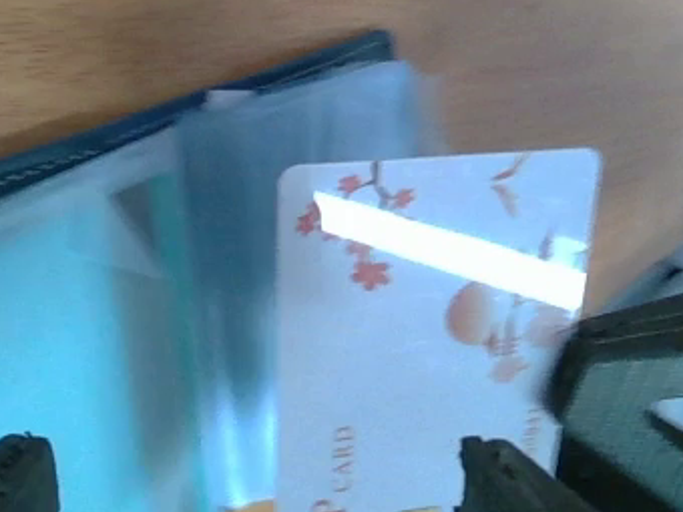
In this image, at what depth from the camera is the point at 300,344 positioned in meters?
0.129

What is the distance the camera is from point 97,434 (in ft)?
0.467

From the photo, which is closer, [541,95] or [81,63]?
[81,63]

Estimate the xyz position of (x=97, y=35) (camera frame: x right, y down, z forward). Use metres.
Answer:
(-0.042, -0.038, 0.131)

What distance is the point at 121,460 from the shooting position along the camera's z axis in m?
0.149

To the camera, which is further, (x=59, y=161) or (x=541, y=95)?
(x=541, y=95)

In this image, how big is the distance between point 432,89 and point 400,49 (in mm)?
24

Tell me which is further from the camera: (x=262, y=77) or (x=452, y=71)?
(x=452, y=71)

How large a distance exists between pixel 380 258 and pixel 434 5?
0.413 feet

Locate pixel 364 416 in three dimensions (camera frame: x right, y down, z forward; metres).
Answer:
(0.004, 0.027, 0.137)

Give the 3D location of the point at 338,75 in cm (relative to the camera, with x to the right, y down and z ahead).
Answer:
(-0.1, -4.0, 17.3)

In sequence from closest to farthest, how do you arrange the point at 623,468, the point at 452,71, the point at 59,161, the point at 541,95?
1. the point at 59,161
2. the point at 623,468
3. the point at 452,71
4. the point at 541,95

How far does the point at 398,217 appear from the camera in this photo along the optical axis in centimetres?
12.6

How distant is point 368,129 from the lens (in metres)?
0.185

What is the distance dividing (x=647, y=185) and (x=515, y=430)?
1.274 ft

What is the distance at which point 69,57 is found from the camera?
0.127 meters

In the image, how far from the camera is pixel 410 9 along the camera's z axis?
0.217 metres

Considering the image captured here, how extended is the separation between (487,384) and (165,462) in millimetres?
67

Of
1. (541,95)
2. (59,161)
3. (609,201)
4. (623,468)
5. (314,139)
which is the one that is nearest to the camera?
(59,161)

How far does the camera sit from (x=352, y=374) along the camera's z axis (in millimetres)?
134

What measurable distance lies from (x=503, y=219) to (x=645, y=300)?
470mm

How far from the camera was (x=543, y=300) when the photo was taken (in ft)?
0.457

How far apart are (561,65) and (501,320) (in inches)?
8.55
